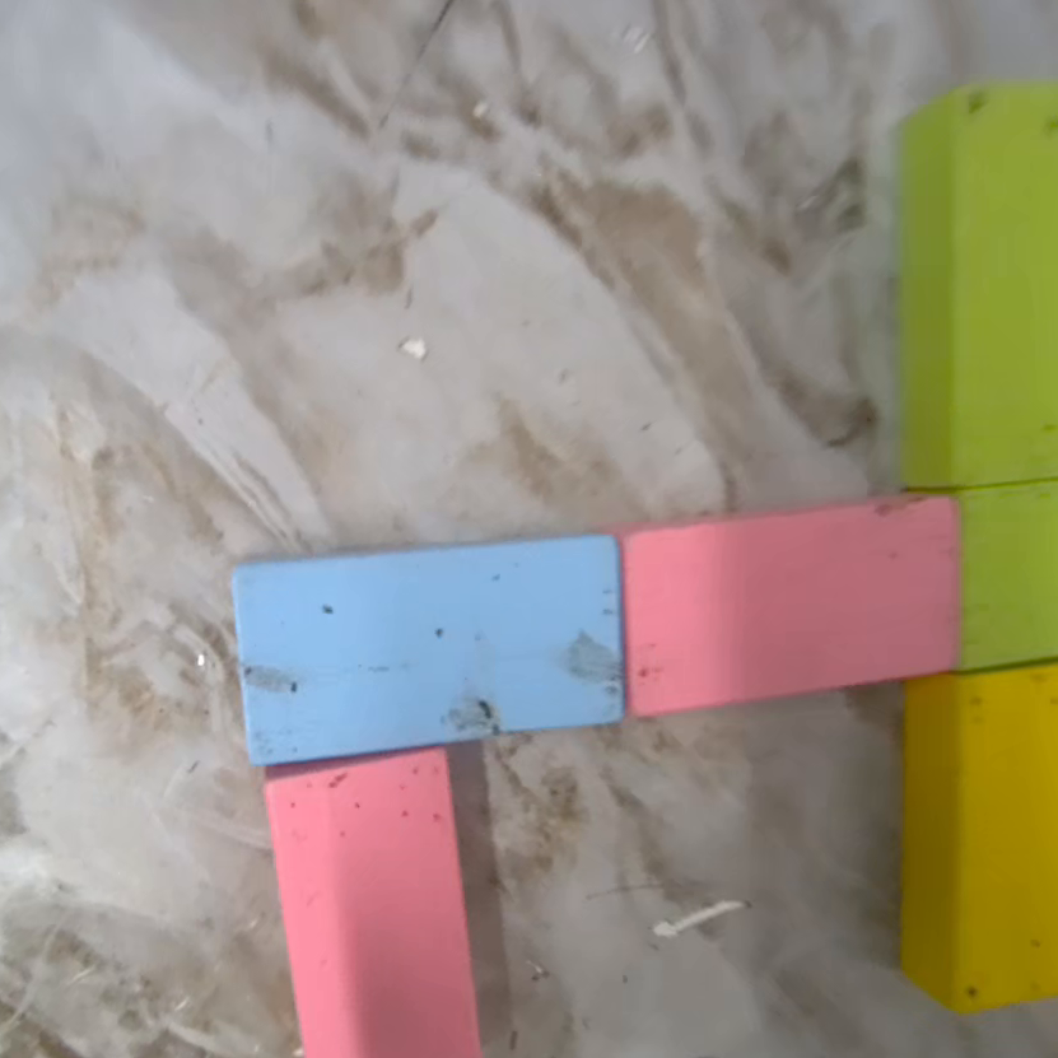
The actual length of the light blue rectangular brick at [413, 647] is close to 60 millimeters.
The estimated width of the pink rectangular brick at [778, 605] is 28 millimeters.
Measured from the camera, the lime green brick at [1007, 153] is 139 millimeters away.
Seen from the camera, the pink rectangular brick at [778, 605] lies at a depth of 143 millimeters.
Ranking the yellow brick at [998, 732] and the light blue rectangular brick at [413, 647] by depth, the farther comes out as the yellow brick.
